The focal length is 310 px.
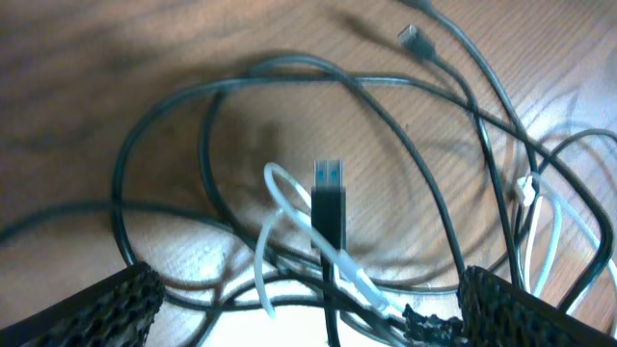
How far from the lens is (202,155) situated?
152mm

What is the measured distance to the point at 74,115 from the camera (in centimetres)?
13.2

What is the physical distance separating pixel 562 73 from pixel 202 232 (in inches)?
11.88

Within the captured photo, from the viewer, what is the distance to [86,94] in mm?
134

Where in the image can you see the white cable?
(273, 193)

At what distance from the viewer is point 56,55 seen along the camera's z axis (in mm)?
130

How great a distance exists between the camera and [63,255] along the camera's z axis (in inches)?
5.16

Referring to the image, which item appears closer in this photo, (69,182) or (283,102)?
(69,182)

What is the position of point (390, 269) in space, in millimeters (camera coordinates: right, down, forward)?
(49, 59, 193)

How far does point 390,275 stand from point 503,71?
171mm

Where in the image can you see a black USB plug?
(329,188)

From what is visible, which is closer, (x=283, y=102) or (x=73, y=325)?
(x=73, y=325)

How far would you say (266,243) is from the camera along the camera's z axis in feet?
0.54

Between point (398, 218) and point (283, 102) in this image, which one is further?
point (398, 218)

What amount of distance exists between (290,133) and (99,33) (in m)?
0.10

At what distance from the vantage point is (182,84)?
0.15m

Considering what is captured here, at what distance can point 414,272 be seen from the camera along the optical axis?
0.20 metres

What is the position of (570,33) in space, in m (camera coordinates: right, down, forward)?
(0.217, -0.118, 0.259)
